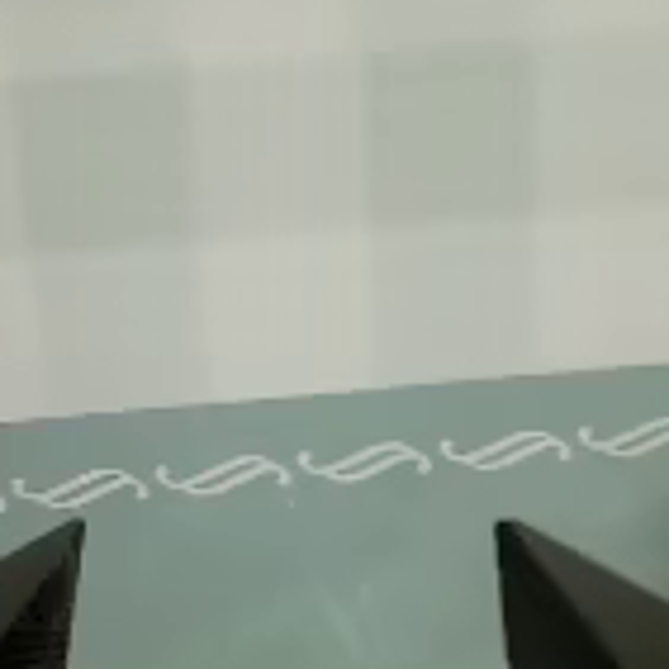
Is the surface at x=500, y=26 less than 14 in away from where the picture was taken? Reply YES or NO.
YES.
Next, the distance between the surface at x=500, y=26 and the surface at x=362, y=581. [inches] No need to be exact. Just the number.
6
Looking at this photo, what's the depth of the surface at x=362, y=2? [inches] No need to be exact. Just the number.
10
